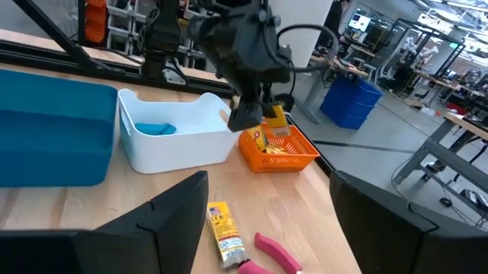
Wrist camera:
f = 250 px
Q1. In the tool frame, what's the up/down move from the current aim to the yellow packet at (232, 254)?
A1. Approximately 7.5 in down.

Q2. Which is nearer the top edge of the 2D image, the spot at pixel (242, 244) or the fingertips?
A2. The fingertips are nearer the top of the 2D image than the spot at pixel (242, 244).

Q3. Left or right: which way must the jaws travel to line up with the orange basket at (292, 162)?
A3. I'd say right.

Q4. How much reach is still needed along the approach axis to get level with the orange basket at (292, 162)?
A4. Roughly 14.0 in.

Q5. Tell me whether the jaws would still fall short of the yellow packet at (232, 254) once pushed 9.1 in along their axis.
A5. No

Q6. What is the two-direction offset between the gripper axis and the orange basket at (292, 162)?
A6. Move the gripper 3.3 in right and 6.6 in down.

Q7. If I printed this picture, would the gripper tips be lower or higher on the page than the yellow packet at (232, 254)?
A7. The gripper tips are higher in the picture.

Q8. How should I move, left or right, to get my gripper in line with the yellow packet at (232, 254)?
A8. Left for the yellow packet at (232, 254).

